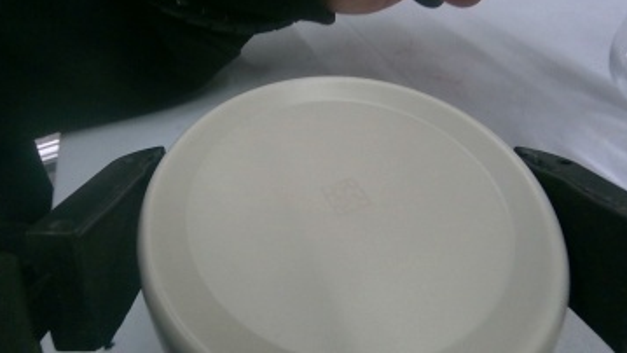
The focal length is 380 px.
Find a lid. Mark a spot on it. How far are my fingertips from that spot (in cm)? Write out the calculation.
Where the fingertips would meet: at (331, 165), depth ≈ 11.2 cm
Lid: at (351, 222), depth ≈ 7.0 cm
Ahead = object depth - fingertip depth = 7.0 - 11.2 = -4.2 cm
Right of the fingertips ≈ 0.0 cm
Down from the fingertips ≈ 0.8 cm
Straight-line distance = √(ahead² + right² + down²) = √((-4.2)² + 0.0² + 0.8²) = 4.3 cm
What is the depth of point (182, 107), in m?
0.22
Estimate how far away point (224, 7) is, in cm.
18.2
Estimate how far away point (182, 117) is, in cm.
21.6
